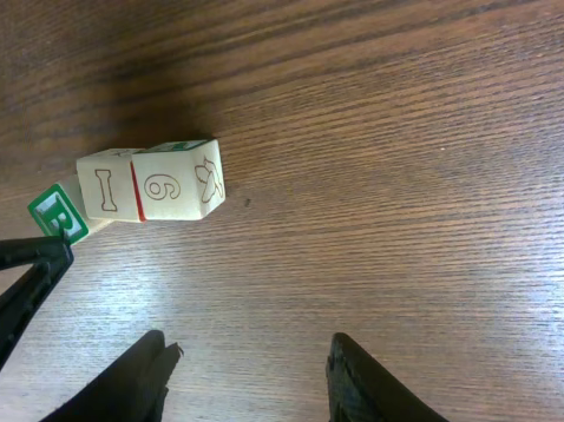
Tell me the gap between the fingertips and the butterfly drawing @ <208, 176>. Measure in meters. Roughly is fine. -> Approx. 0.09 m.
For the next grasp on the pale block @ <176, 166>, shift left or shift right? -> Left.
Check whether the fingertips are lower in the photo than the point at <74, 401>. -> No.
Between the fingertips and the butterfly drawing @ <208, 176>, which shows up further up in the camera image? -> The butterfly drawing @ <208, 176>.
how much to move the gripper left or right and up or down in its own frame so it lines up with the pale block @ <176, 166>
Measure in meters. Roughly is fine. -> Left: 0.03 m / up: 0.02 m.
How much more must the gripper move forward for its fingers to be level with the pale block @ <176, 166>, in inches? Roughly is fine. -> Approx. 3 in.
